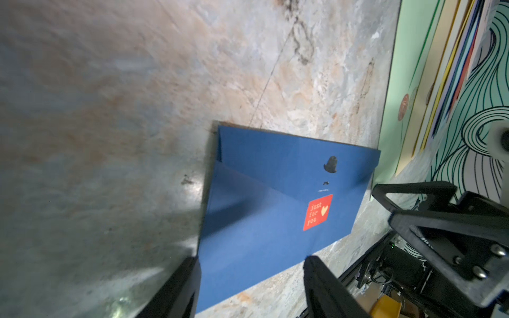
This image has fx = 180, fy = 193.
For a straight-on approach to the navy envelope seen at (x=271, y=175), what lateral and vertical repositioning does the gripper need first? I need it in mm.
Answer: 13 millimetres right and 30 millimetres up
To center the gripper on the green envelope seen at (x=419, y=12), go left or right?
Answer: right
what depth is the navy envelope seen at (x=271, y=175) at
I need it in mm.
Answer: ~113 millimetres
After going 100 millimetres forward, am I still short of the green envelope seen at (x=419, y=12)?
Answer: yes
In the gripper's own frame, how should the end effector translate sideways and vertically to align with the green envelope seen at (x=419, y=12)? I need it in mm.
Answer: 158 millimetres right and 130 millimetres up
